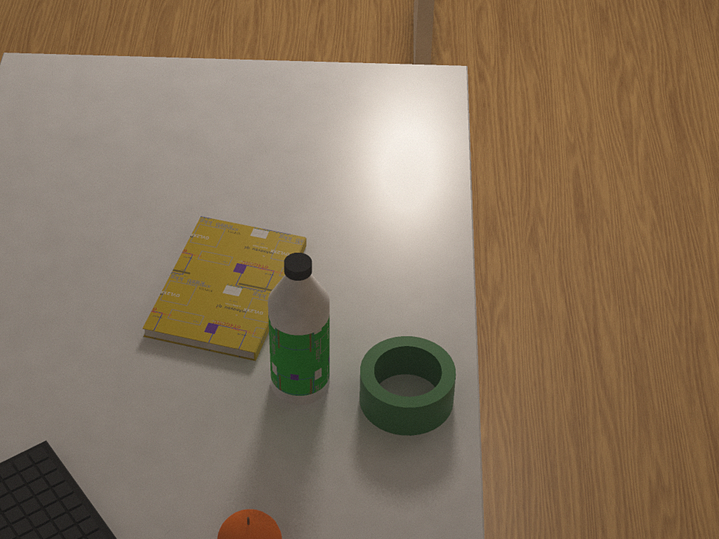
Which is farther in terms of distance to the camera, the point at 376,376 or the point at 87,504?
the point at 376,376

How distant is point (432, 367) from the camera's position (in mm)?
1742

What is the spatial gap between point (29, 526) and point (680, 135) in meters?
1.91

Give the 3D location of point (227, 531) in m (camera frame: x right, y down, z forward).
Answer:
(-0.133, 0.264, 1.542)

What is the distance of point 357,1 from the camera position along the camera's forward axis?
136.03 inches

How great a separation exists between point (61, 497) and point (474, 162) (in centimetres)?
160.7

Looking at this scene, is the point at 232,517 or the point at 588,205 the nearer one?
the point at 232,517

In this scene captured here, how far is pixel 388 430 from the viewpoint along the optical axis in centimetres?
170.6

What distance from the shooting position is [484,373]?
8.713 feet

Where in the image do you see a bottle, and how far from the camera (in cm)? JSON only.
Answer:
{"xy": [299, 333], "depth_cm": 165.4}

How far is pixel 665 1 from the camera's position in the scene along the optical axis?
3472 millimetres

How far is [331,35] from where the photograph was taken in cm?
336.2

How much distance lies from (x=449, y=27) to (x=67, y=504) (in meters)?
2.01

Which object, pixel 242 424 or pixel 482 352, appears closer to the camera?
pixel 242 424

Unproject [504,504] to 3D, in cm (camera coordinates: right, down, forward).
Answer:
(23.2, 37.8, 245.4)

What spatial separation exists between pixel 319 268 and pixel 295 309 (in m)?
0.26

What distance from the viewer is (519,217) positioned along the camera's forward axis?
294.6cm

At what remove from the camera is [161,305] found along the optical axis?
1.82 meters
